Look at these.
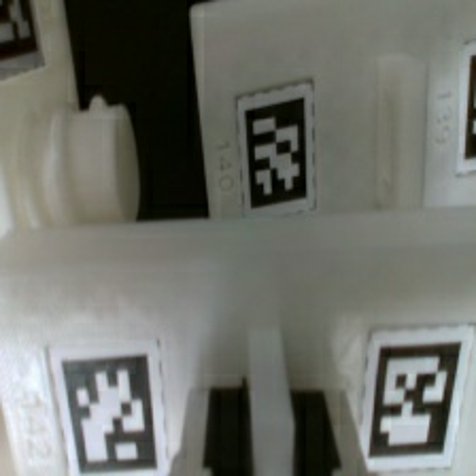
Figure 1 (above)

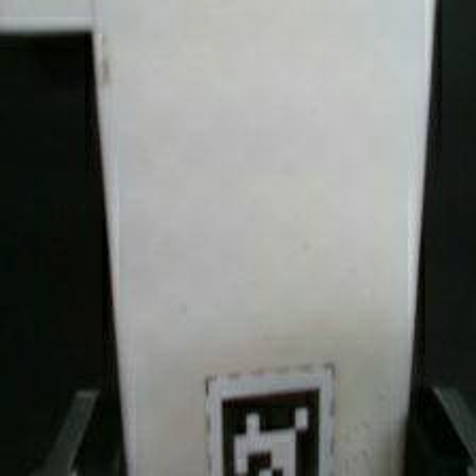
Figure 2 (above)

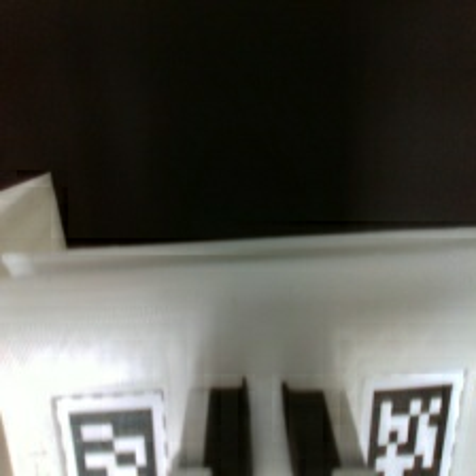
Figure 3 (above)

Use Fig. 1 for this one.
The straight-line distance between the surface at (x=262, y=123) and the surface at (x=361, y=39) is 4cm.
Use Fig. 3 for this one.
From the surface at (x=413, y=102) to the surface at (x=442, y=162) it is 2cm.
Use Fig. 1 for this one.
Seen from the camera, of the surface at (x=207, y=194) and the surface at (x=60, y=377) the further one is the surface at (x=207, y=194).
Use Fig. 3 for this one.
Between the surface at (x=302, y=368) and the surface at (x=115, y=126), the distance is 9cm.
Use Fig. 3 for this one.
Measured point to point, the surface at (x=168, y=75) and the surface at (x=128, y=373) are 7cm apart.
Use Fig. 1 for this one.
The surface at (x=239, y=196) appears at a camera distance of 12cm.
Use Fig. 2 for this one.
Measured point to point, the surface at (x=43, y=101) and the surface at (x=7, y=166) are 4cm apart.
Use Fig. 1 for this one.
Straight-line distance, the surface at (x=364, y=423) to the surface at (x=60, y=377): 7cm.
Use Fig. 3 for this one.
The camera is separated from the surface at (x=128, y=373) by 8cm.
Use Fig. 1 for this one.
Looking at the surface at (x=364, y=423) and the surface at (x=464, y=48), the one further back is the surface at (x=464, y=48).
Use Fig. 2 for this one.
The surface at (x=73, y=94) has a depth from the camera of 21cm.
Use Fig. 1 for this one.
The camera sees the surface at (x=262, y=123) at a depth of 11cm.
